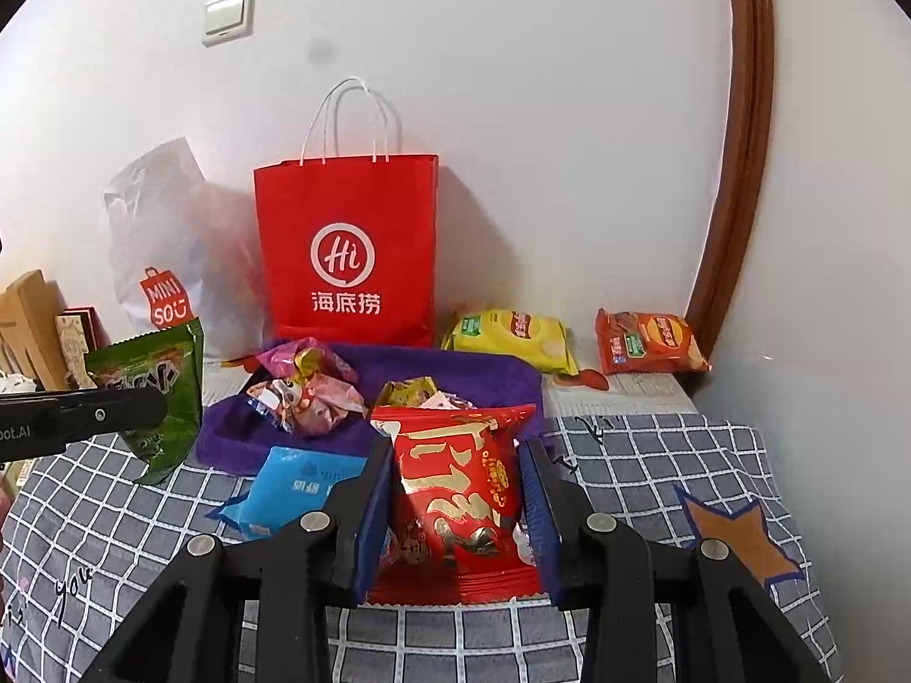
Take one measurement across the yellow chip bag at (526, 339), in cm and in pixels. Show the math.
True size: about 16.7 cm
Opposite edges: (454, 323), (568, 349)
Size in pixels = sqrt((568 - 454)^2 + (349 - 323)^2) = 117 px
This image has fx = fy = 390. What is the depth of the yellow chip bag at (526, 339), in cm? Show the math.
Depth = focal length * true size / size in pixels = 390 * 16.7 / 117 = 55.7 cm
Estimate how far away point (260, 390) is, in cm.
37.1
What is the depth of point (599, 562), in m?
0.068
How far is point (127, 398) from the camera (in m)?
0.126
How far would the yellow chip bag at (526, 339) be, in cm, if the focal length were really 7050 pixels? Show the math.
Depth = focal length * true size / size in pixels = 7050 * 16.7 / 117 = 1006.3 cm
